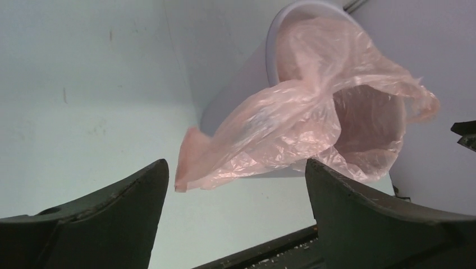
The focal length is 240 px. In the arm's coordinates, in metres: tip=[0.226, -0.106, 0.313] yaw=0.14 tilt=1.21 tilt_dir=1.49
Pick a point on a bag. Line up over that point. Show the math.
Bag: pixel (351, 106)
Where the gripper would land: (211, 171)
Offset right in the image ≈ 0.291 m
Offset up in the image ≈ 0.136 m
Image right, in the arm's axes = (cos(yaw), sin(yaw)) = (cos(0.14), sin(0.14)) = (0.990, 0.140)
Image up, in the arm's axes = (-sin(yaw), cos(yaw)) = (-0.140, 0.990)
Move = offset right × image right + offset up × image up = 0.291 × (0.990, 0.140) + 0.136 × (-0.140, 0.990) = (0.269, 0.175) m
Target = tip + move = (0.226, -0.106) + (0.269, 0.175) = (0.495, 0.069) m
Length of the move = √(0.269² + 0.175²) = 0.321 m
Lined up already (within 0.02 m)? 0.321 ≥ 0.02, so no
